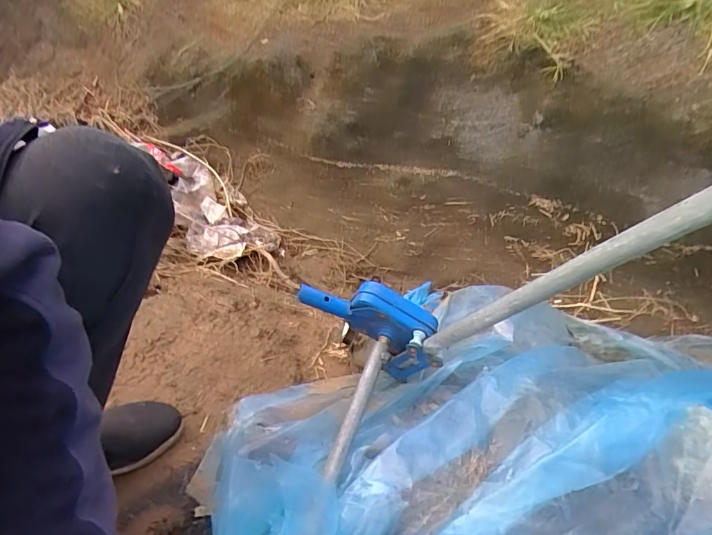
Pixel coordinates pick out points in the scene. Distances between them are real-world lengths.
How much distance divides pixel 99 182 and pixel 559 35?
3.926 feet

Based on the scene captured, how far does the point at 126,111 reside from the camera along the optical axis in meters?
1.801

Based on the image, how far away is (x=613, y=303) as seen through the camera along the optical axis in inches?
49.70

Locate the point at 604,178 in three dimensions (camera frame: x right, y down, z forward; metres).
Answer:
(0.663, -0.237, 1.214)

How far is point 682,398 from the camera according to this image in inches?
30.51

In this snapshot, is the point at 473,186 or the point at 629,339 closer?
the point at 629,339

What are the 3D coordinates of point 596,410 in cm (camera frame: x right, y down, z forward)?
(40.6, 24.1, 76.9)

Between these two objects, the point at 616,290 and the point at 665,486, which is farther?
the point at 616,290

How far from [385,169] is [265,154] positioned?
0.464 meters

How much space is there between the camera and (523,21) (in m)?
1.200

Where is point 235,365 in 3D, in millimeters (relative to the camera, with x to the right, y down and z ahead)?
(-244, 199, 927)

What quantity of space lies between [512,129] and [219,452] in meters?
1.130

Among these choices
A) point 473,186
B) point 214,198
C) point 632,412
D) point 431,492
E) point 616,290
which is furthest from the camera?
point 214,198

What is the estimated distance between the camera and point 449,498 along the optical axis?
630 mm

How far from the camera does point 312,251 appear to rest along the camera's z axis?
157.0 centimetres

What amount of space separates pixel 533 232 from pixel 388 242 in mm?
448

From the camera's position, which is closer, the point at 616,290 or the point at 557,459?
the point at 557,459

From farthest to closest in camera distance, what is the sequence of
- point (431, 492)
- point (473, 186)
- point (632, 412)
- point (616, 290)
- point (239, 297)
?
point (473, 186)
point (616, 290)
point (239, 297)
point (632, 412)
point (431, 492)

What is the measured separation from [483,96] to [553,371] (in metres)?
0.800

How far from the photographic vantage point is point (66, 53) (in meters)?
1.948

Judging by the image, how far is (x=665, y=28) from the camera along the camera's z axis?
1182 mm

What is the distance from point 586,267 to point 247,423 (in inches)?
18.76

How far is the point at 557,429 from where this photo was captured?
72.2 cm
